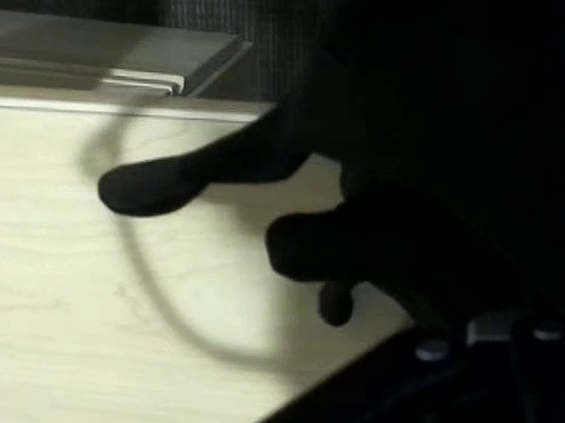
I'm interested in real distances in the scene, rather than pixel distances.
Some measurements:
Query: how far the point at (43, 344) from the point at (98, 253)
Result: The distance from the point at (43, 344) to the point at (98, 253) is 56 millimetres.
Query: depth of the point at (245, 56)
Result: The camera sees the point at (245, 56) at a depth of 1042 millimetres.
Query: How far from the camera would you say the point at (37, 13) is?
Result: The camera sees the point at (37, 13) at a depth of 1154 millimetres.
Query: Report the depth value at the point at (194, 76).
Result: The camera sees the point at (194, 76) at a depth of 832 millimetres.
